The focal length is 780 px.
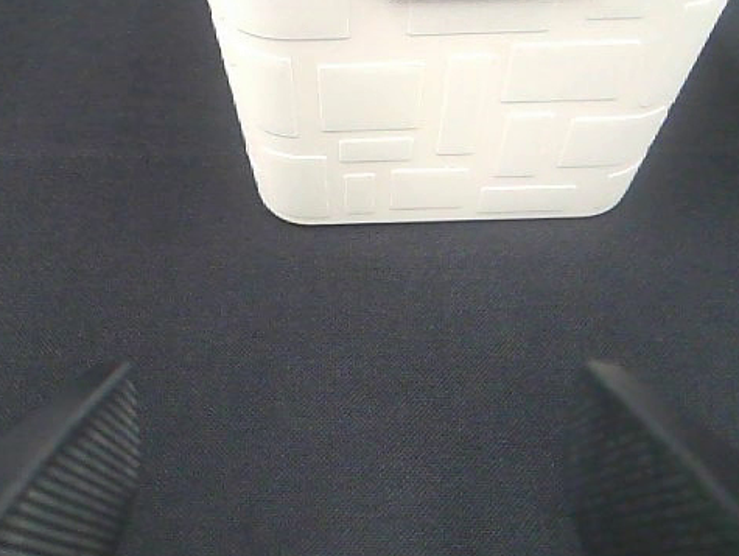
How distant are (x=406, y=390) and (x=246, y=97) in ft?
0.524

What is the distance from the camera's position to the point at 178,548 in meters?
0.340

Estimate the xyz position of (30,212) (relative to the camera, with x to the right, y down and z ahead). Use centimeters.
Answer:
(-19.2, -3.7, 43.7)

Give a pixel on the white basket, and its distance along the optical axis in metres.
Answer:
(445, 103), 0.356 metres

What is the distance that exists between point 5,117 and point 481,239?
11.93 inches

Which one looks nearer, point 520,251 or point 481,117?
point 481,117

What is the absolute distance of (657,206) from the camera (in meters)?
0.455

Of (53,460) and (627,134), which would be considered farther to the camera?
(627,134)

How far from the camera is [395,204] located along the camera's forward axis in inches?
16.75

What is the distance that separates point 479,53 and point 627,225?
16.7 cm

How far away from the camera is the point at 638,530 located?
0.098 meters

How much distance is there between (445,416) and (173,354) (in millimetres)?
137

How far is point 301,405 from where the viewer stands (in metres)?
0.378

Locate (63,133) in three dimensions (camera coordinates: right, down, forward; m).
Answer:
(-0.189, -0.089, 0.472)

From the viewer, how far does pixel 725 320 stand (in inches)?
16.25

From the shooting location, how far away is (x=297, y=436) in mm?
369

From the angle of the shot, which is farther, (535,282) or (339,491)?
(535,282)

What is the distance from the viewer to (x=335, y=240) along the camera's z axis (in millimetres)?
433
